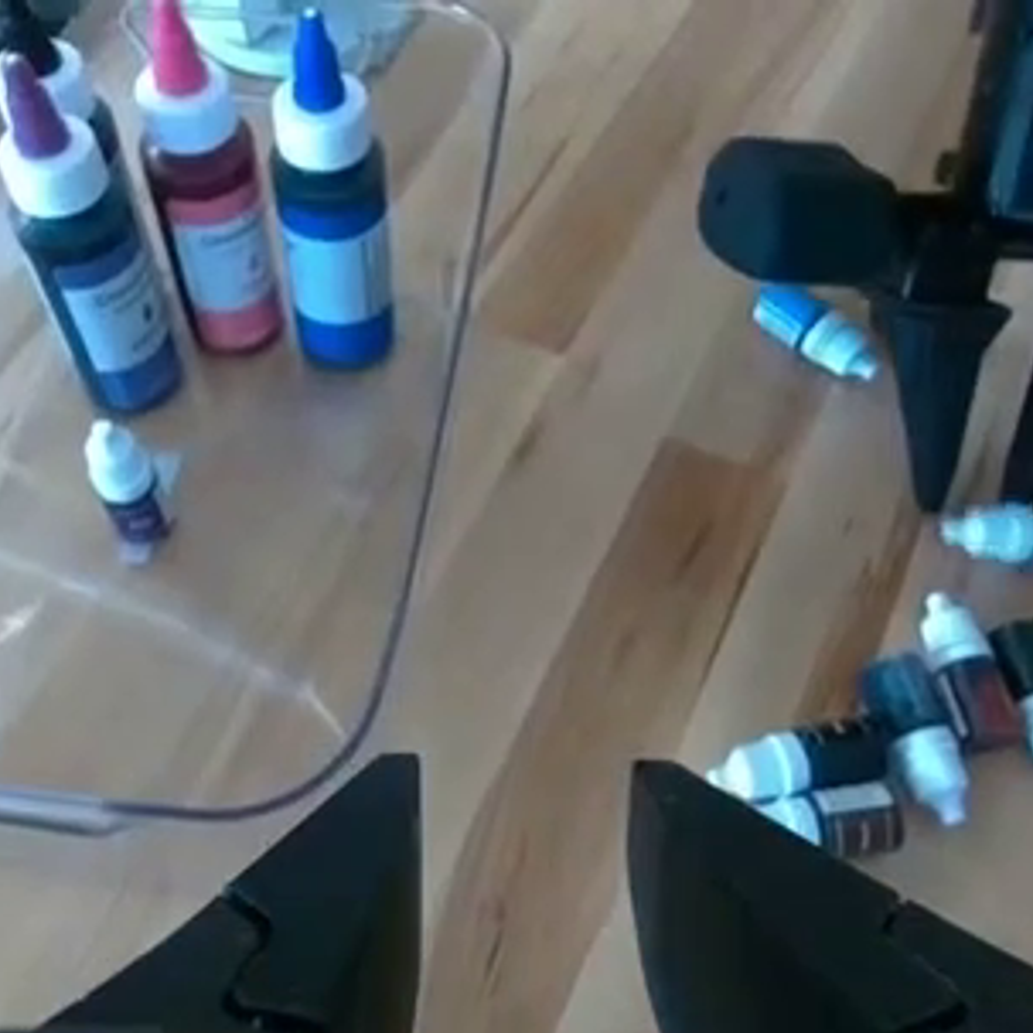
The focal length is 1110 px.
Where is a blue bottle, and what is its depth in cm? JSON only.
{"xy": [332, 165], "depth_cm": 31.7}
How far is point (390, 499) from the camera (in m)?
0.37
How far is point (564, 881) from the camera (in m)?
0.31
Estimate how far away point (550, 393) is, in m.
0.39
